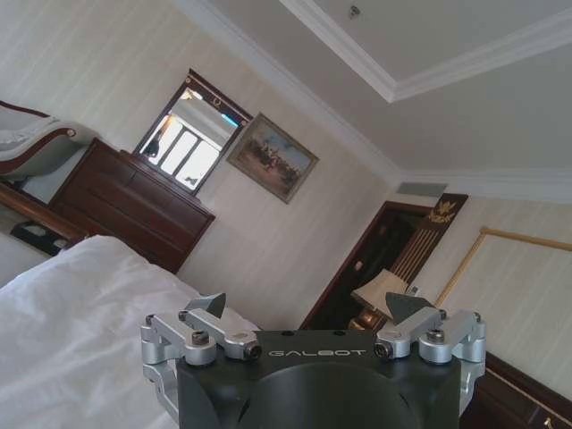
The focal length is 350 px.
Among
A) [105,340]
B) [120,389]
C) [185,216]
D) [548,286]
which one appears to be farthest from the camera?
[185,216]

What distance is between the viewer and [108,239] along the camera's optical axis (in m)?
1.46

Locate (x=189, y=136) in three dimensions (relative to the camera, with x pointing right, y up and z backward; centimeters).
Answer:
(-92.8, 79.0, -335.7)

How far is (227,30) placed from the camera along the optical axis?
3.34 meters

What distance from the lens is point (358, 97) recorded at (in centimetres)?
313.1

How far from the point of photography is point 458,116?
8.211 feet

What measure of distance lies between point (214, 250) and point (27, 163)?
5.684 ft

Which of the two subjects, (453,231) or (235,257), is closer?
(453,231)

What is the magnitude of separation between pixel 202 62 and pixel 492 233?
9.506ft

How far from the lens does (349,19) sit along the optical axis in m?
2.46

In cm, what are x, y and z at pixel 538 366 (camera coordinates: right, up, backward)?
(129.8, -76.1, -179.9)

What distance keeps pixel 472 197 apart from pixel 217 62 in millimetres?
2611

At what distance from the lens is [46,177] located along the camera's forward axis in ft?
9.74

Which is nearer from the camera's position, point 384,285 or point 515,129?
point 515,129

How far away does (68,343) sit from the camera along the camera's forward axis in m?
0.73

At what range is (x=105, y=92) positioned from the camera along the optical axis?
3.14 meters

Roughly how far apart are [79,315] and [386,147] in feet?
11.26

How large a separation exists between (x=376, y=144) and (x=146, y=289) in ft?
10.21

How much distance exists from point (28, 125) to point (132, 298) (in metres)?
2.67

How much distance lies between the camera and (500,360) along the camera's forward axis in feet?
6.25

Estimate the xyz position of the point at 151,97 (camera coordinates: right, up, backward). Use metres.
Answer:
(-1.249, 1.124, -3.251)

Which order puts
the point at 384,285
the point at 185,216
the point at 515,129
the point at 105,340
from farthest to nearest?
the point at 185,216 → the point at 384,285 → the point at 515,129 → the point at 105,340

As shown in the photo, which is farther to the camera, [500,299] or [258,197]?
[258,197]
